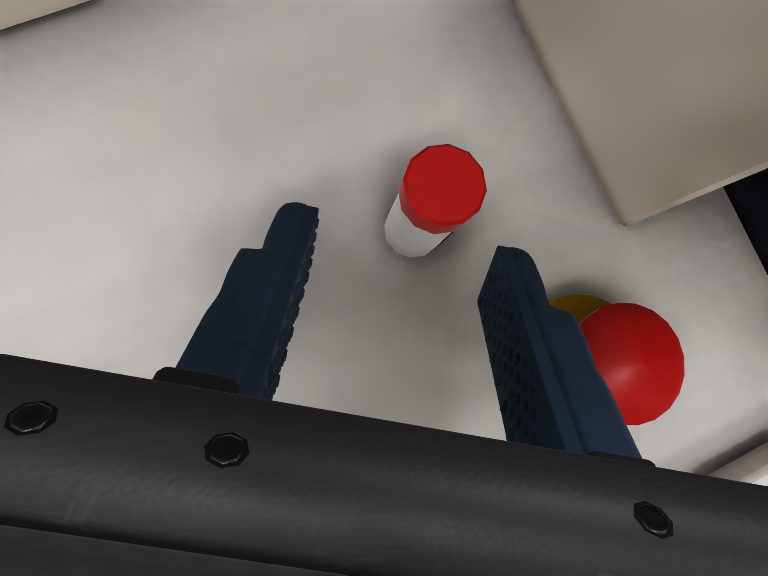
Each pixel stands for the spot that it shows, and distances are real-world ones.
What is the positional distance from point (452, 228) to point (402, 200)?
1.6 cm

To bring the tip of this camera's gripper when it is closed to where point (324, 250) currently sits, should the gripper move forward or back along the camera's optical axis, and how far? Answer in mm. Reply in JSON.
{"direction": "forward", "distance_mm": 47}

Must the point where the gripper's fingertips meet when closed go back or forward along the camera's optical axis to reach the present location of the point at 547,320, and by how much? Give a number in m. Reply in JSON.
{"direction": "back", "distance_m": 0.034}

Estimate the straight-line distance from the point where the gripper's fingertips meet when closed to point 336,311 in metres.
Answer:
0.05

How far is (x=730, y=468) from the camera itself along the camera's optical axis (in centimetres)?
20.1

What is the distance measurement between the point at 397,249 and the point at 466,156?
5.6 centimetres

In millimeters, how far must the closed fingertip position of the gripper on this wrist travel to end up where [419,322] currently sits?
53

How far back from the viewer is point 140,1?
0.664ft

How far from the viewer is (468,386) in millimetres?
199

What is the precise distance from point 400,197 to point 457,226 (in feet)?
0.06

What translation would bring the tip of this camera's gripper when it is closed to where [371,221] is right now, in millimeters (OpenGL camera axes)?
(-10, 16, -50)

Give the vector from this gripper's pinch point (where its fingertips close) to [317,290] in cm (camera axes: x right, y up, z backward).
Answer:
(-3.0, -1.0, -4.5)

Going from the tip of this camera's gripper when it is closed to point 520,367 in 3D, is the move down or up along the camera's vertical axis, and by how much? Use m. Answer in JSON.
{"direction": "down", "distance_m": 0.026}

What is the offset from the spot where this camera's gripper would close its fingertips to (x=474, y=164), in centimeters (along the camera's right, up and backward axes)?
(2.0, 2.5, 0.4)

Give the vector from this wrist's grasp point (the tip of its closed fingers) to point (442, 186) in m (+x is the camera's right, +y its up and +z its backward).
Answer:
(0.011, 0.019, 0.006)

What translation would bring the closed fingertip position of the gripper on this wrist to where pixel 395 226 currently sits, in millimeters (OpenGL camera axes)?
(-1, 11, -25)

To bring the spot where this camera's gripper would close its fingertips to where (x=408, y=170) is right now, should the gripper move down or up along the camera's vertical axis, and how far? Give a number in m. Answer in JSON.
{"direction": "up", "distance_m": 0.023}

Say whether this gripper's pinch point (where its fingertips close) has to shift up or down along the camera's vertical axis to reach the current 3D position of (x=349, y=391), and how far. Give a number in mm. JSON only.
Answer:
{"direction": "down", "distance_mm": 47}

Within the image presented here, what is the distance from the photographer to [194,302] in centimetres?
19.2

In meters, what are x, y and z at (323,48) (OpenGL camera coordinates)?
(-0.024, 0.095, -0.208)
